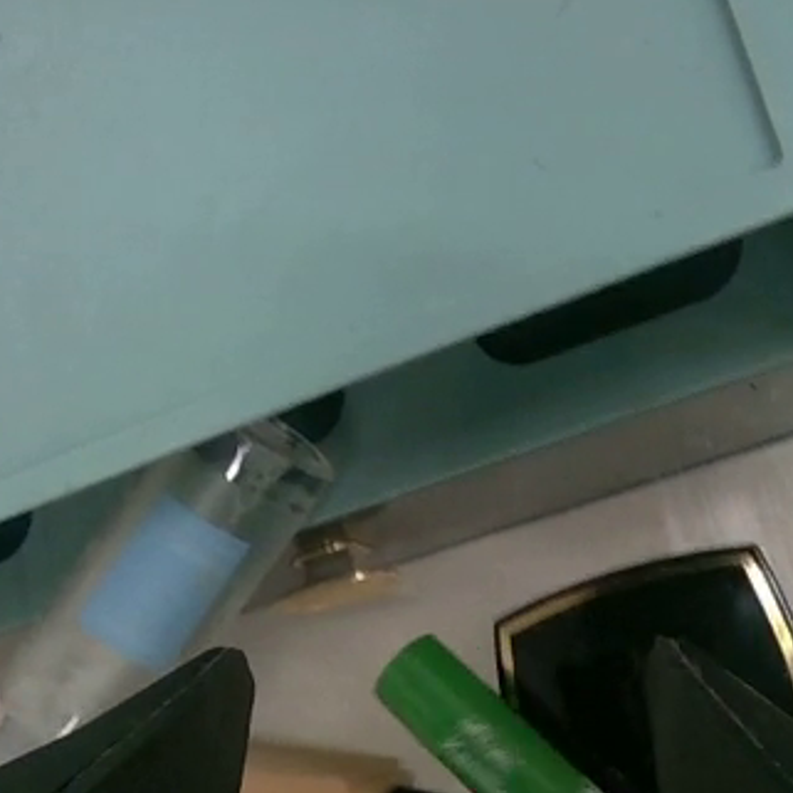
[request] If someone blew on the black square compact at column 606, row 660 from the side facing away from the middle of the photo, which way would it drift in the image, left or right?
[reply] left
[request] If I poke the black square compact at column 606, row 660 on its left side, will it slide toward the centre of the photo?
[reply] no
